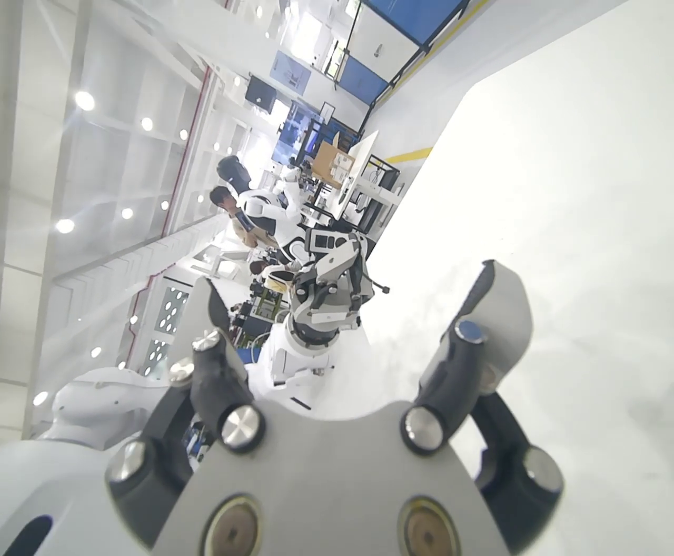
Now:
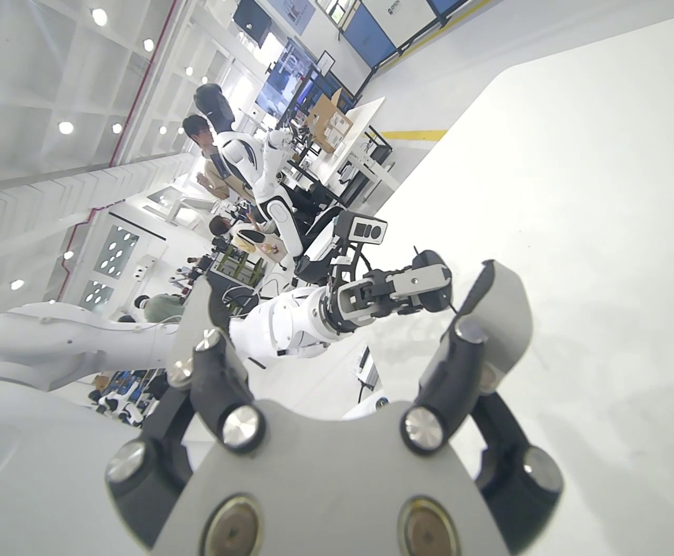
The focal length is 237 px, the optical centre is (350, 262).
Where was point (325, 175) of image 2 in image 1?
[337, 209]
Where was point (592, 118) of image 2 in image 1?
[549, 118]
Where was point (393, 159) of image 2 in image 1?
[402, 181]
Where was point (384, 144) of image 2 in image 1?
[391, 168]
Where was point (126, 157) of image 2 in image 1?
[174, 227]
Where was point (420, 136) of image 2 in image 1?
[423, 154]
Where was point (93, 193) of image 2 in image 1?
[150, 262]
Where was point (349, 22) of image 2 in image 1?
[342, 73]
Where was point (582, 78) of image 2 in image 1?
[534, 82]
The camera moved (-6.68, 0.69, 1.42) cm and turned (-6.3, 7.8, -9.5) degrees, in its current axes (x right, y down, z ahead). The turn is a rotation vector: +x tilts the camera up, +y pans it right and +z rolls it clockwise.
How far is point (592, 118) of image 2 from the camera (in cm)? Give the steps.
Same point in image 1: (549, 118)
Lens distortion: small
Without the rotation = (549, 118) rotated by (6.3, -7.8, 9.5) degrees = (531, 130)
Shift in x = 531 − 592 = -61 px
Pixels from centre = 531 − 350 = 181 px
Depth = (focal length × move right − pixels from centre × move ahead) ÷ shift = (237 × (-6.68) − 181 × 1.42) ÷ (-61) = (-1583.16 − 257.02) ÷ (-61) = -1840.18 ÷ (-61) = 30.2 cm
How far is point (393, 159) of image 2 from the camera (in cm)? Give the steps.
Same point in image 1: (402, 181)
Lens distortion: small
Without the rotation = (402, 181) rotated by (6.3, -7.8, 9.5) degrees = (386, 161)
Shift in x = 386 − 393 = -7 px, too small to triangulate
Depth ≈ 234.7 cm
